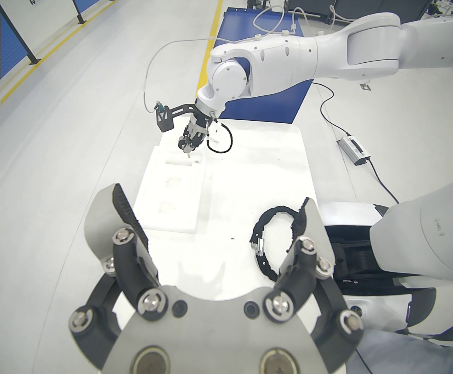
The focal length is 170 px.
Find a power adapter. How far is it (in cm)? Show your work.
Pixel: (353, 148)
Edges: (344, 137), (364, 163)
Size in the image = sqrt((364 - 344)**2 + (163 - 137)**2) = 33 px
True size ~ 28.7 cm
Depth = focal length * true size / size in the image = 170 * 28.7 / 33 = 147.8 cm
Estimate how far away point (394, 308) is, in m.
0.616
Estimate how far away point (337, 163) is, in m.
1.446
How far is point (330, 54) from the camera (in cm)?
31.7
